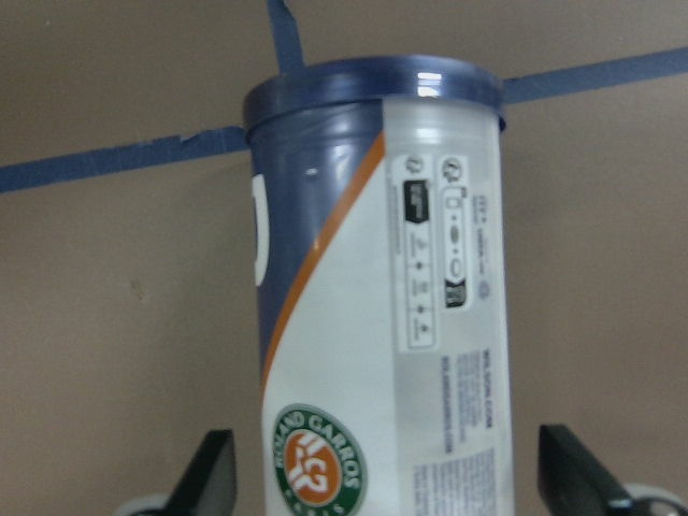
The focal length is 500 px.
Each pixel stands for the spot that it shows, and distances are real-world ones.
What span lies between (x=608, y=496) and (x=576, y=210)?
114 millimetres

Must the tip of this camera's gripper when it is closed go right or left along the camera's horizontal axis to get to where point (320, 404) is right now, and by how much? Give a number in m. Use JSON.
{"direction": "left", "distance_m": 0.018}

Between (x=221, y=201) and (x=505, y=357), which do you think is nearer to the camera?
(x=505, y=357)

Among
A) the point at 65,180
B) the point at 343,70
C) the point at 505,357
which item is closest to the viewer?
the point at 343,70

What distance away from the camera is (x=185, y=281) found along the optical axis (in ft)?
0.626

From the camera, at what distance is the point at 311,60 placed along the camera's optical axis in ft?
0.624

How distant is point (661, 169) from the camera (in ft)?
0.635

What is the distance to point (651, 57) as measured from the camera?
193 millimetres

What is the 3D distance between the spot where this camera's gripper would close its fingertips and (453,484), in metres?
0.043

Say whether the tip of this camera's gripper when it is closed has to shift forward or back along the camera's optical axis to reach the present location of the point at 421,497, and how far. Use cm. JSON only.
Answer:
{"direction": "back", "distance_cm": 4.3}

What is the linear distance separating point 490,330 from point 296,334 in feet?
0.162

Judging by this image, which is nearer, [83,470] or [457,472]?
[457,472]

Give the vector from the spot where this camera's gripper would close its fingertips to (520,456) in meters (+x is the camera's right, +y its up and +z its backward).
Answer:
(0.056, -0.019, -0.033)

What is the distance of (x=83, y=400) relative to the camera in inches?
7.50

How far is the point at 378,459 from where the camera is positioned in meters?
0.116

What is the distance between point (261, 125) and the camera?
0.408 feet

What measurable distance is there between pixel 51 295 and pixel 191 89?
0.312ft

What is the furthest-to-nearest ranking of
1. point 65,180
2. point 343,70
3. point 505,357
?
point 65,180, point 505,357, point 343,70

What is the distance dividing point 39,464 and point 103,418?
3.1cm

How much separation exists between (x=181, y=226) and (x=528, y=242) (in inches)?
5.26

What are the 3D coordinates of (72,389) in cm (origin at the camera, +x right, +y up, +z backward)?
(-10.4, -5.0, -19.1)

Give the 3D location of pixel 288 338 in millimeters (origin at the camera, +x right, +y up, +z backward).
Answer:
(-14, -19, -121)

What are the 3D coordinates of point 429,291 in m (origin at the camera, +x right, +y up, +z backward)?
(0.020, -0.008, -0.117)

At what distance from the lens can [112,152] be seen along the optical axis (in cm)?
19.0

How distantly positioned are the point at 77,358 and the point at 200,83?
4.53 inches

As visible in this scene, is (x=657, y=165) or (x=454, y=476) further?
(x=657, y=165)

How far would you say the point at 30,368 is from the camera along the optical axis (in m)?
0.190
